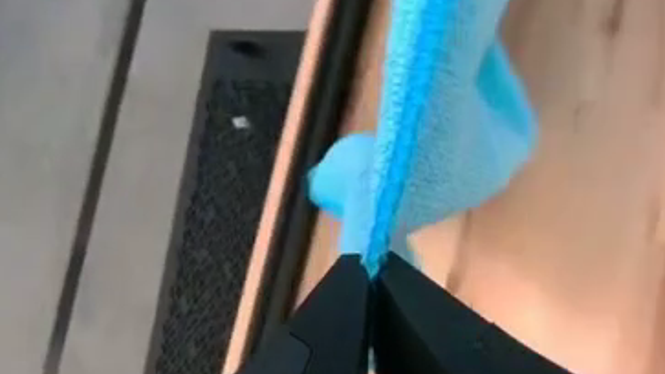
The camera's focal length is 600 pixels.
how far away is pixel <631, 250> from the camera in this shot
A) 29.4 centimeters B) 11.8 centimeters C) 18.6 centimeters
A
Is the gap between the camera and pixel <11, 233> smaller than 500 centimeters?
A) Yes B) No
A
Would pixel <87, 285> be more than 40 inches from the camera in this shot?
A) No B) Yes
B
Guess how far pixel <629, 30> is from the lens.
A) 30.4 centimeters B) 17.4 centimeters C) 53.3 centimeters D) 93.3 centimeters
A
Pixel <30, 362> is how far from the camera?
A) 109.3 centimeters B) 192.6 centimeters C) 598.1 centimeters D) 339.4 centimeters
B
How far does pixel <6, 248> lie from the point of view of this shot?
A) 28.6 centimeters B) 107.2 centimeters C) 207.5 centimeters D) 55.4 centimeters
C
